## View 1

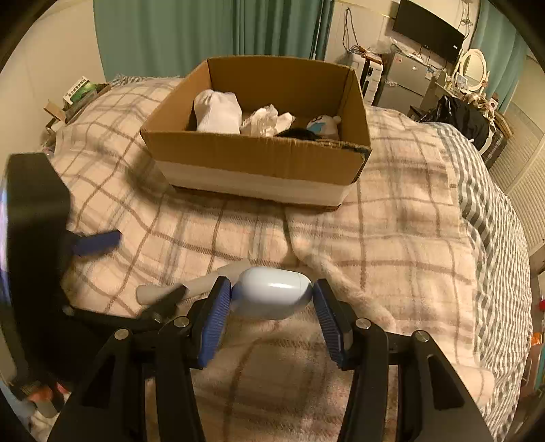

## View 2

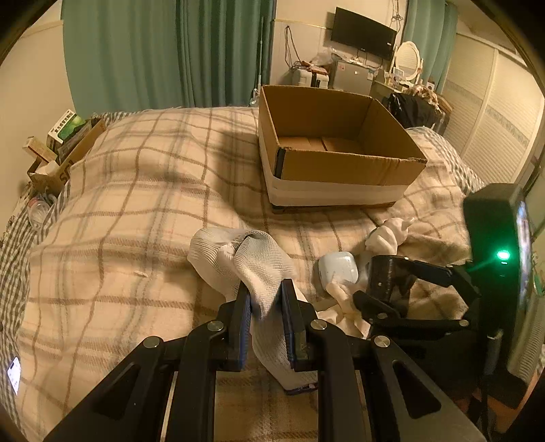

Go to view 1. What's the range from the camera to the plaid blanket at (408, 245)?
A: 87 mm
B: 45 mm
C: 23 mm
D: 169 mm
D
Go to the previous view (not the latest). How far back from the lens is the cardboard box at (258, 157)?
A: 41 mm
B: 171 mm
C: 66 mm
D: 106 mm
B
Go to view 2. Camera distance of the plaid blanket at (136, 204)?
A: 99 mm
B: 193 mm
B
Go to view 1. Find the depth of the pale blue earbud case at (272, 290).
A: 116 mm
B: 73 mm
A
